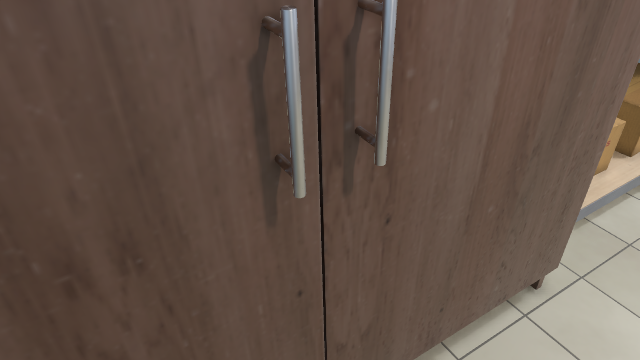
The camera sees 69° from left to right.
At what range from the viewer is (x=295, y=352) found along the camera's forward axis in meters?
0.629

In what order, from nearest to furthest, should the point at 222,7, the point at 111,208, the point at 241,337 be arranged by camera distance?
the point at 222,7 < the point at 111,208 < the point at 241,337

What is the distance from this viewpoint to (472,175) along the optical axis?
0.649m

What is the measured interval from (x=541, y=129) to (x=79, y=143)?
611 millimetres

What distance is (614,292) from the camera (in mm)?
1068

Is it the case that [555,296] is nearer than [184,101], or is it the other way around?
[184,101]

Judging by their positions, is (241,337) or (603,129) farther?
(603,129)

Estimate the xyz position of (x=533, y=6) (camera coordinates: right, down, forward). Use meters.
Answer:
(0.245, -0.199, 0.539)

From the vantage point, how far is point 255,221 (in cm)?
47.1

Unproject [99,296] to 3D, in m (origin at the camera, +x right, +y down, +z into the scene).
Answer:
(-0.195, 0.103, 0.415)

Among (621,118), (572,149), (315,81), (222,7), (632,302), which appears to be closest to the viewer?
(222,7)

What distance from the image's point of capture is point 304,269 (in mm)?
552

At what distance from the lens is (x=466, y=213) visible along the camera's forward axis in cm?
69.2

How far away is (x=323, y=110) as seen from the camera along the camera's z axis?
1.469 feet

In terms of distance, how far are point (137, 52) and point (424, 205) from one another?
414 mm

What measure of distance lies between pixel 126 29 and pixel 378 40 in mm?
225

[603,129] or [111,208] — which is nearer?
[111,208]

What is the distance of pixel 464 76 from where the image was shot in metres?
0.535

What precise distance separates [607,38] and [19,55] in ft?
2.326

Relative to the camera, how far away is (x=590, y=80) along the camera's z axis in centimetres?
69.5

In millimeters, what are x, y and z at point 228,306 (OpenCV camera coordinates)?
(-100, 138, 512)

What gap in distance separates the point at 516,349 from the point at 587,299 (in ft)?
0.774

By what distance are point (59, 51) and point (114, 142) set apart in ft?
0.247
